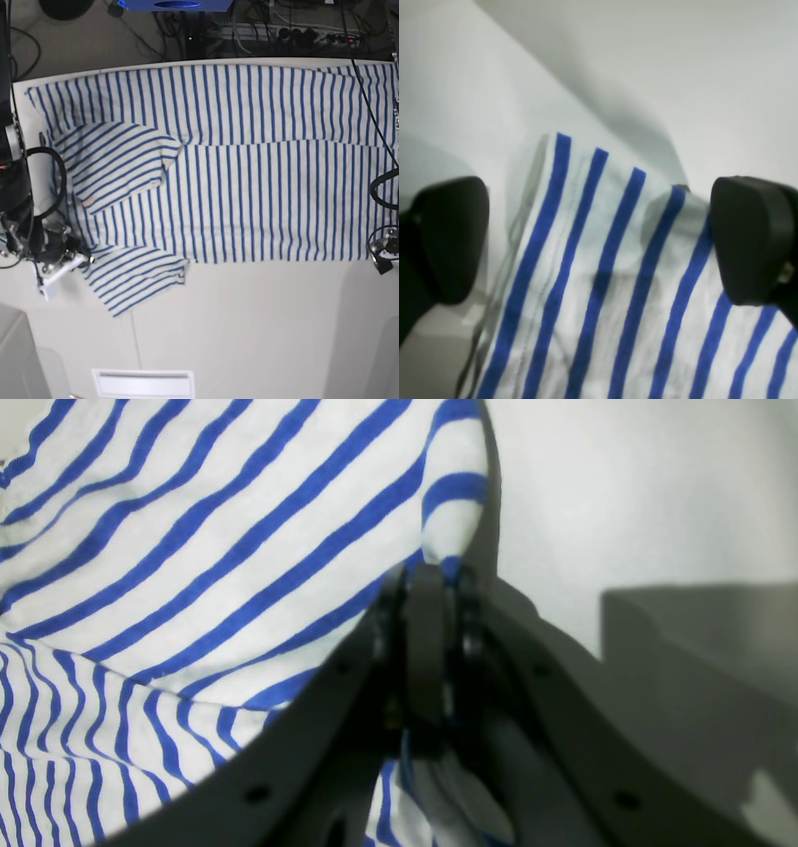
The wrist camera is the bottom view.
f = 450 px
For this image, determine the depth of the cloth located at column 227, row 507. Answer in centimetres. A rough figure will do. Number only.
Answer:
15
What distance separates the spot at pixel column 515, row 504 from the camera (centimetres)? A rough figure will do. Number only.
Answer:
11
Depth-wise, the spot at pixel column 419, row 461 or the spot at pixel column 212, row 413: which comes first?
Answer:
spot at pixel column 419, row 461
